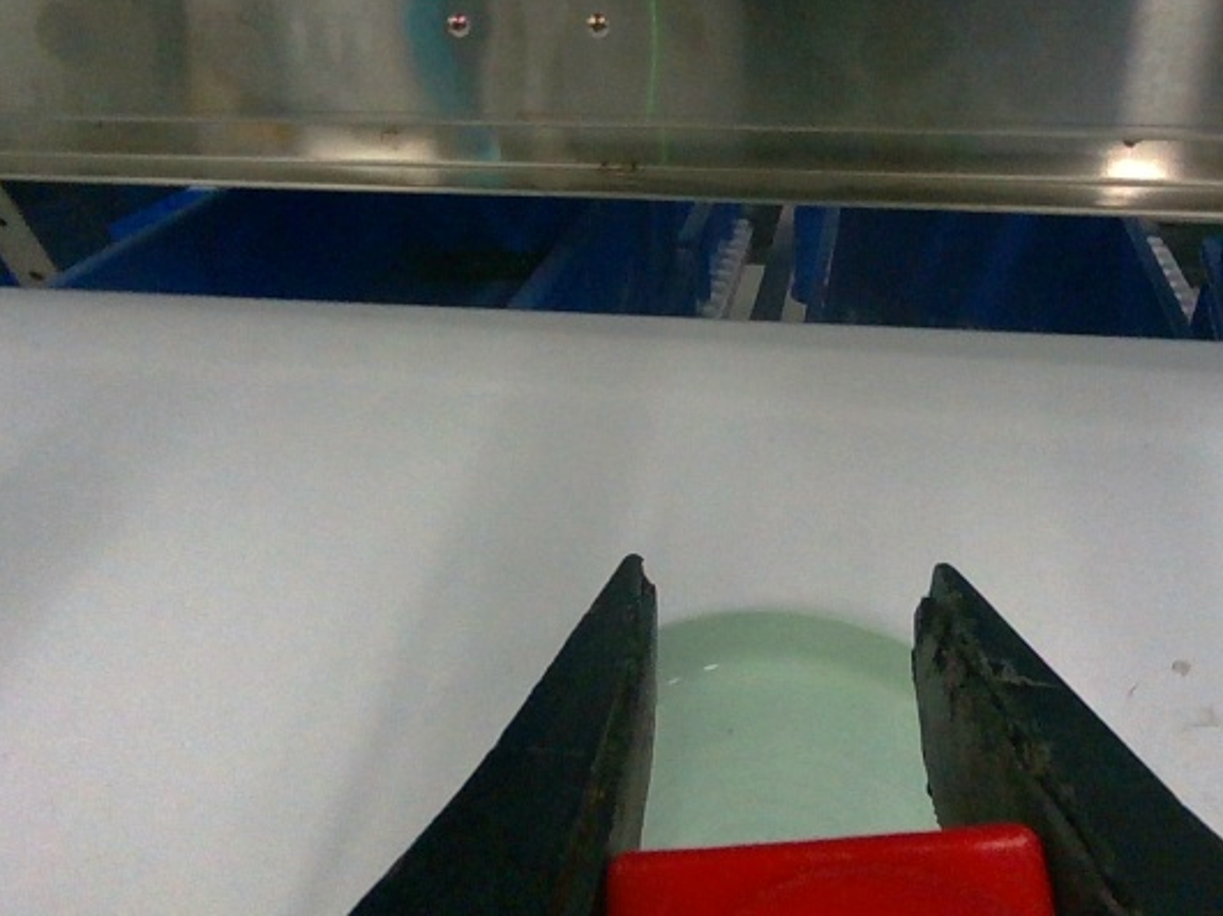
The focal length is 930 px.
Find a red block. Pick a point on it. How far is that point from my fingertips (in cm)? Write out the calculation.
Where the fingertips would meet: pixel (781, 594), depth ≈ 10.1 cm
Red block: pixel (834, 877), depth ≈ 6.9 cm
Ahead = object depth - fingertip depth = 6.9 - 10.1 = -3.2 cm
Right of the fingertips ≈ 0.1 cm
Down from the fingertips ≈ 1.4 cm
Total distance = √(ahead² + right² + down²) = √((-3.2)² + 0.1² + 1.4²) = 3.5 cm
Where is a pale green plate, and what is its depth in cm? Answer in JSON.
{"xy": [776, 721], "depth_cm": 30.4}
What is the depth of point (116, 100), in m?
0.41
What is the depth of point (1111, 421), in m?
0.41
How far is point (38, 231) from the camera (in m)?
0.71
